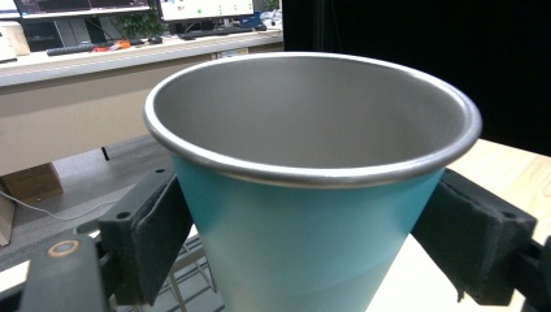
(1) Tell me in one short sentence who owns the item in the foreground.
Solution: The photo can't show who owns it.
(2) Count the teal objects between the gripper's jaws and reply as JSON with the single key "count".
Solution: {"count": 1}
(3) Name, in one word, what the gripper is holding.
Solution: Cup
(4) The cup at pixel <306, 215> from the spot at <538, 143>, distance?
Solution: approximately 117.4 cm
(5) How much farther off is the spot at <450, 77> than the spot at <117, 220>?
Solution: approximately 98.4 cm
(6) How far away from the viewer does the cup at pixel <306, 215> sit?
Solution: approximately 5.2 cm
